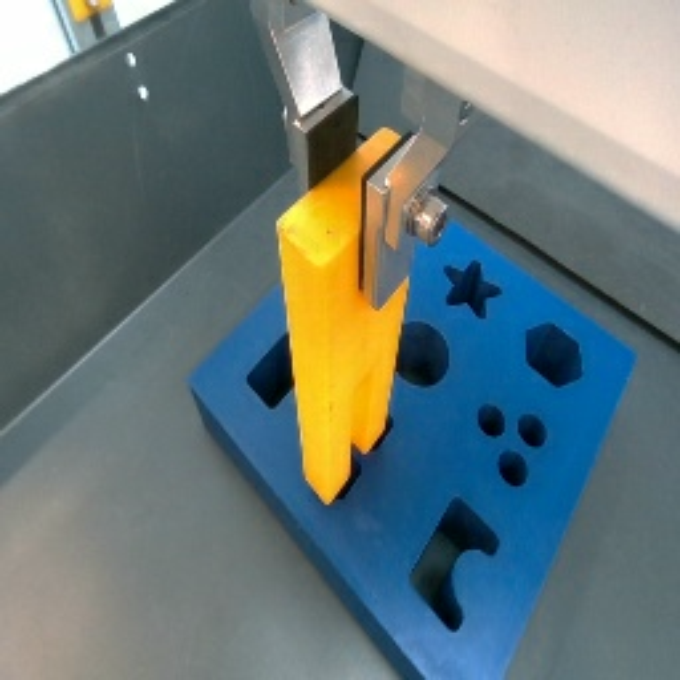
Q1. Could you tell me how far apart pixel (x=442, y=490) and pixel (x=580, y=537) really are?
[1] 1.8 inches
[2] 1.1 inches
[3] 4.6 inches
[4] 2.9 inches
A1. [3]

Q2. Could you tell me how far apart pixel (x=630, y=166) and pixel (x=208, y=78) really are?
[1] 14.9 inches
[2] 7.2 inches
[3] 3.5 inches
A2. [1]

Q3. Could you tell me how far apart pixel (x=516, y=535) and pixel (x=540, y=65) really are?
[1] 8.8 inches
[2] 5.4 inches
A3. [1]

